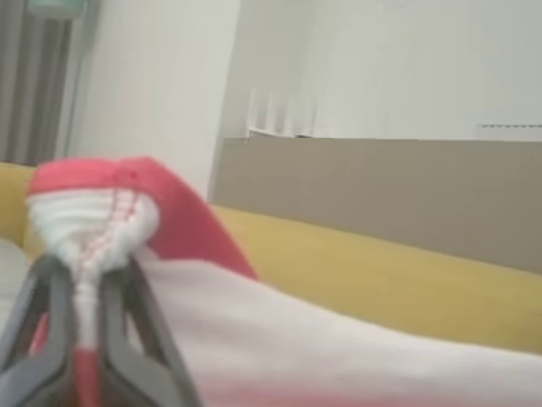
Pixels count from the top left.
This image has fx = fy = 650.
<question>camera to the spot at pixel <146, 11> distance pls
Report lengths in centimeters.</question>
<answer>268.3 cm</answer>
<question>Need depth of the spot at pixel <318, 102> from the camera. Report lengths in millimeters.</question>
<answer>2115 mm</answer>
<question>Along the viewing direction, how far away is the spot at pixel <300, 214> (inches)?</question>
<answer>66.8 in</answer>
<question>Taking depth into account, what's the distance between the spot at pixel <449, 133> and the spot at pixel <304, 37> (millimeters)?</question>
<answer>676 mm</answer>
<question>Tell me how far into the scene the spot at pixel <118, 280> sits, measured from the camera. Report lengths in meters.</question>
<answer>0.090 m</answer>
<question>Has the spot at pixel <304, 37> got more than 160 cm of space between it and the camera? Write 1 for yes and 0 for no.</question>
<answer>1</answer>
